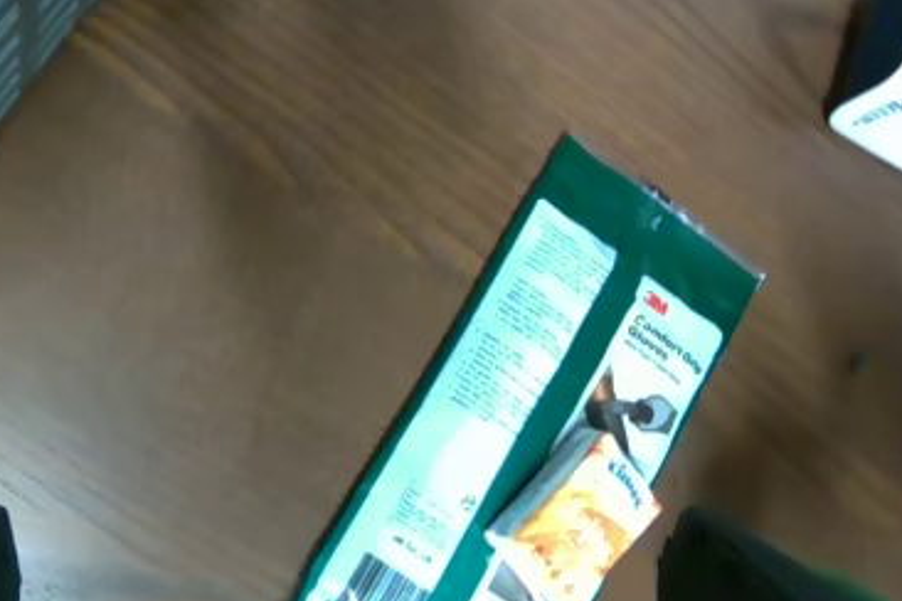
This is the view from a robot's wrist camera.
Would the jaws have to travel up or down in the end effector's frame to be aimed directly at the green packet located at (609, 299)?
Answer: Go down.
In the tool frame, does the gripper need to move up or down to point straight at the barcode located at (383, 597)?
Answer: Move the gripper down.
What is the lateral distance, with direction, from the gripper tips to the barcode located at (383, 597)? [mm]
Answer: Roughly 18mm to the right.
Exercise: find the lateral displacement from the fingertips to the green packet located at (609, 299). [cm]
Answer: I'd say 13.8cm to the right.
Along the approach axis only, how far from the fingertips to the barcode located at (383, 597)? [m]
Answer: 0.188m more.
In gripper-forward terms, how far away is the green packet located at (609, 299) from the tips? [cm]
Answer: That'd be 29.5cm.
